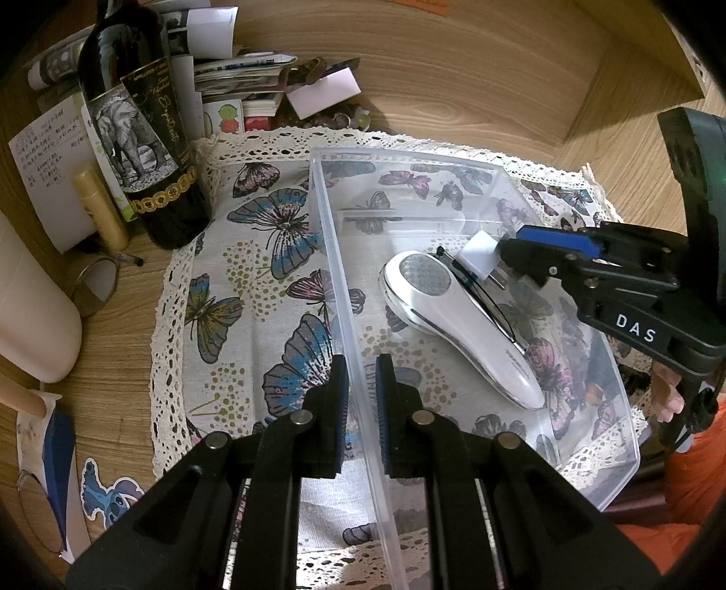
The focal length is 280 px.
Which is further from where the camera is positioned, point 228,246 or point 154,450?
point 228,246

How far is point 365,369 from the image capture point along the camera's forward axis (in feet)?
0.561

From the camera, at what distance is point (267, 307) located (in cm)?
18.4

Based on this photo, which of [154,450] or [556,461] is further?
[556,461]

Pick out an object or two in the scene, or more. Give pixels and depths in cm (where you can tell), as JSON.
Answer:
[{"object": "dark wine bottle", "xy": [136, 136]}, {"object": "white handheld shaver", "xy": [458, 317], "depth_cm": 16.2}, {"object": "butterfly-print cloth", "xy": [254, 281], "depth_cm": 19.3}, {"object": "clear plastic box", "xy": [603, 476]}, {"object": "small charger plug", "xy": [478, 256], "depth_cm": 19.4}]

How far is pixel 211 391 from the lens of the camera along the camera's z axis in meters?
0.147

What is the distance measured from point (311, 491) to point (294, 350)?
0.089 metres

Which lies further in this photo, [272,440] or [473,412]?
[473,412]

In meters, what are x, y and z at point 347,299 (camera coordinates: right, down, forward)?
(-0.006, 0.003, 0.115)

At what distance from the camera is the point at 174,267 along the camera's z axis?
197 mm

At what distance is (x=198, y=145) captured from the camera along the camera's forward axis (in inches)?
7.61

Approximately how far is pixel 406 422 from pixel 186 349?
15.6 centimetres

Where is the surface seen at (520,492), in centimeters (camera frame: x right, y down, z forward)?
(3.7, 4.7, 4.5)

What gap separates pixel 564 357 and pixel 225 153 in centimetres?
36.2

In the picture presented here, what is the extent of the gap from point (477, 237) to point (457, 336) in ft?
0.276

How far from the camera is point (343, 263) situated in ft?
0.694

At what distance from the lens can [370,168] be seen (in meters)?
0.184

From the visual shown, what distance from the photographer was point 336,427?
0.075m
